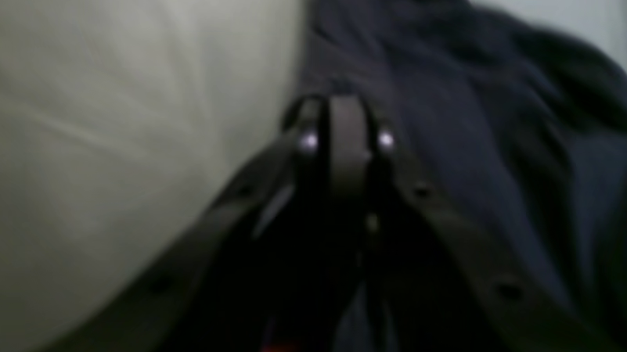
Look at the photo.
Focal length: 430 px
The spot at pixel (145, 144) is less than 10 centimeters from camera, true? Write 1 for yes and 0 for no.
0
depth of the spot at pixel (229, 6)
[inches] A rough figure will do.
10 inches.
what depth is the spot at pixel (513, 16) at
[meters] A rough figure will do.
0.34 meters.
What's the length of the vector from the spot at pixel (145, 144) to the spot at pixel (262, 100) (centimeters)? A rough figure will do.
7 centimeters.
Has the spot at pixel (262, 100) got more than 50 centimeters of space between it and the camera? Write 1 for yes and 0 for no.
0
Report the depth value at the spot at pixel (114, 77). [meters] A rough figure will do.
0.22 meters.
